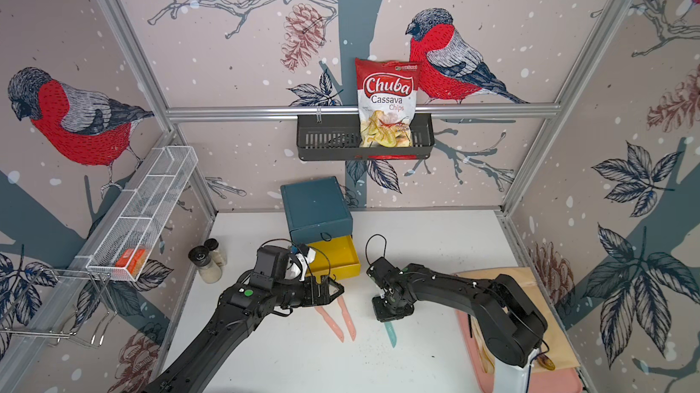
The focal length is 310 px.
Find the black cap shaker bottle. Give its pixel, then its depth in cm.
(209, 272), 98.5 cm
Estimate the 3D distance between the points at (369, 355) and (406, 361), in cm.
10.6
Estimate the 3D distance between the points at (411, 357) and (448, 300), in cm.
34.3
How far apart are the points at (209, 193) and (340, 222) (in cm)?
61.4
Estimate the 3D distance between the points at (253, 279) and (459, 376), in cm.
61.4
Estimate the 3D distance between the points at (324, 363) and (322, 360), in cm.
0.7
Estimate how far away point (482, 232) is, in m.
1.158
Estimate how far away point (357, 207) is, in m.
1.273
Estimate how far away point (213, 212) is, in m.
1.247
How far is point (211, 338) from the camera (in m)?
0.487
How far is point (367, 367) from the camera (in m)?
0.851
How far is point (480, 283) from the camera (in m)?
0.558
